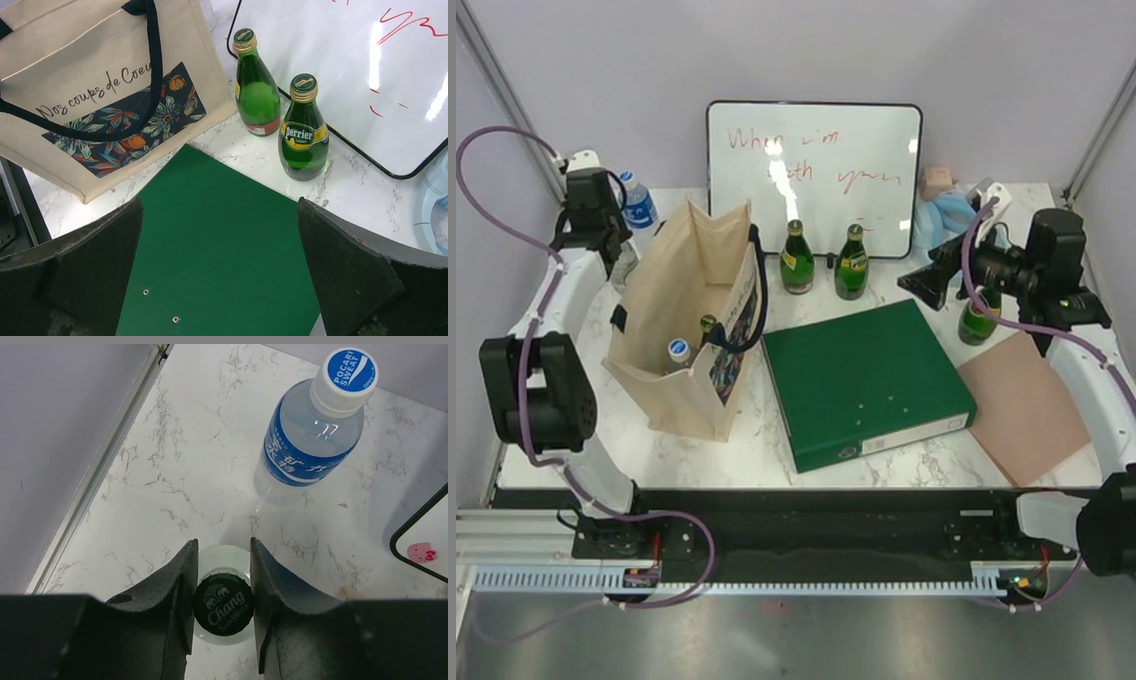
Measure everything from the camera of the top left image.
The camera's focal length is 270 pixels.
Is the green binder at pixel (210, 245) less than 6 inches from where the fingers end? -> Nope
